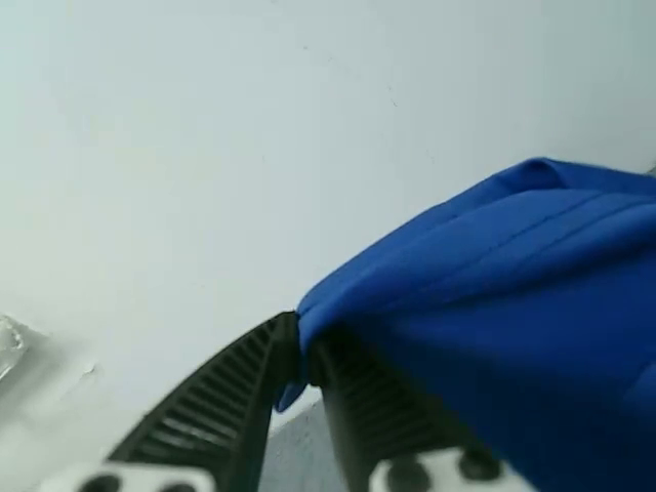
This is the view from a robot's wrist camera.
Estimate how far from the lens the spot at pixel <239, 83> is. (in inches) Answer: 12.9 inches.
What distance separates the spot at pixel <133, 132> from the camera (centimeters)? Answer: 35.2 centimeters.
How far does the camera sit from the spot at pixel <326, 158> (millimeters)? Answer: 355 millimeters.
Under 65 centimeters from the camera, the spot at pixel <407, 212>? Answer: Yep.
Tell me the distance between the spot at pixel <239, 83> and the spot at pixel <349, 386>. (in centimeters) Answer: 27.6 centimeters.
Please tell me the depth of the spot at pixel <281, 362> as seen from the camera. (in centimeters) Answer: 12.0 centimeters.
